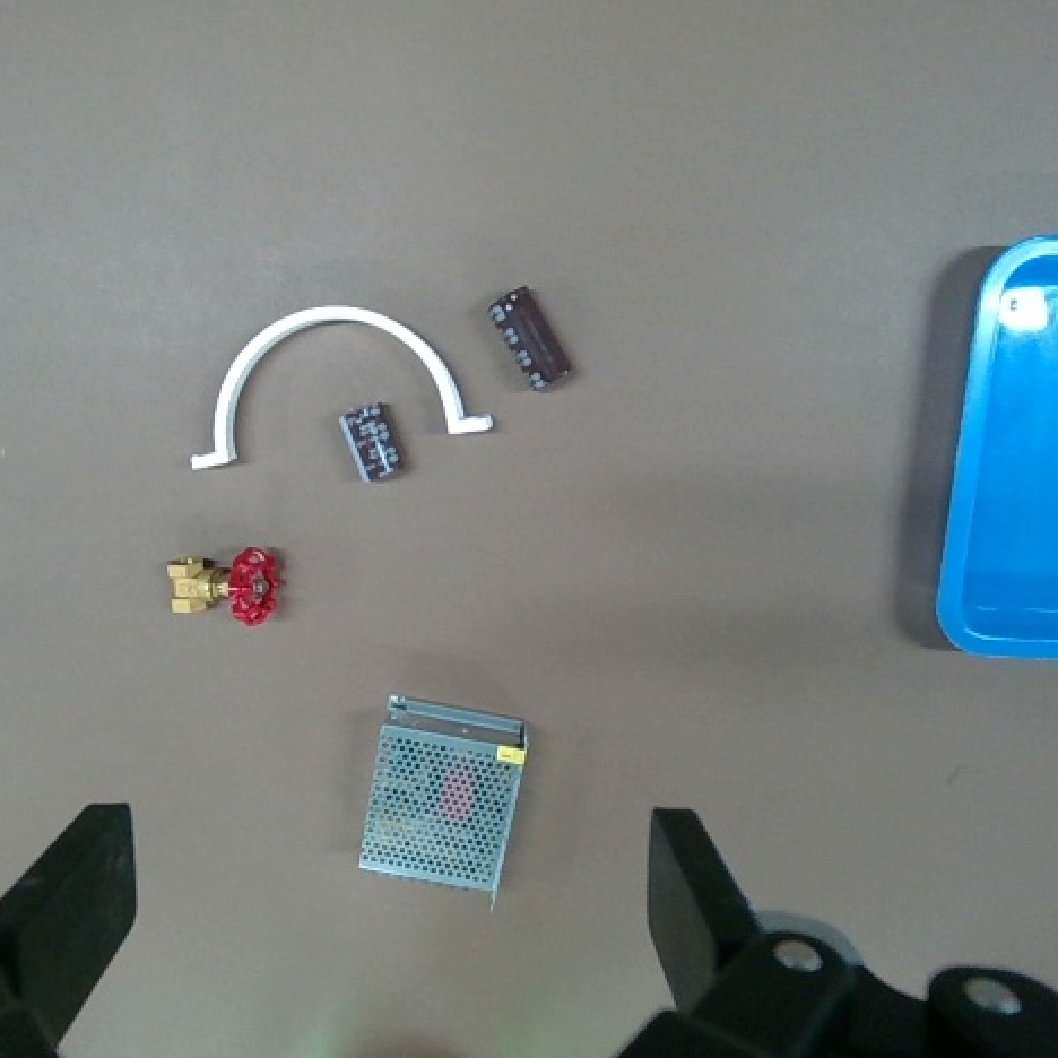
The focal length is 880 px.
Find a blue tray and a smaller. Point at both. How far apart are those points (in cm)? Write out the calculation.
Blue tray: at (1054, 527), depth ≈ 57.7 cm
Smaller: at (516, 313), depth ≈ 55.2 cm
Offset across the image ≈ 38.5 cm
Depth offset = 57.7 - 55.2 = 2.5 cm
Straight-line distance = √(offset across the image² + depth offset²) = √(38.5² + 2.5²) = 38.6 cm
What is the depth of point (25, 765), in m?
0.649
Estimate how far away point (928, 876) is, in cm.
62.5
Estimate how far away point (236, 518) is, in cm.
60.8
